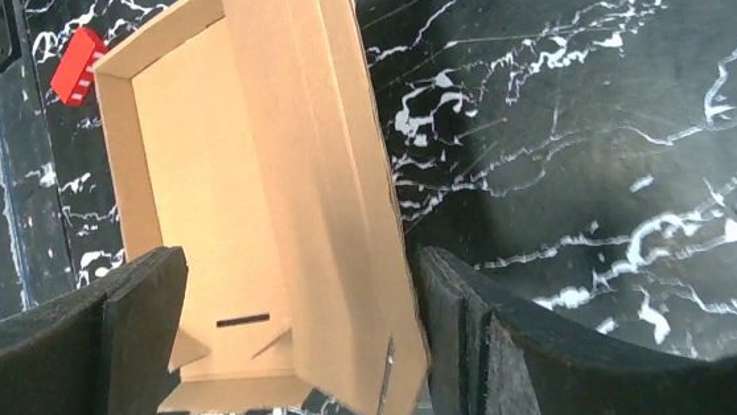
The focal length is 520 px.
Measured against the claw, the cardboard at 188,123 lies left.
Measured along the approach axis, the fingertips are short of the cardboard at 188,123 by 0.19 meters.
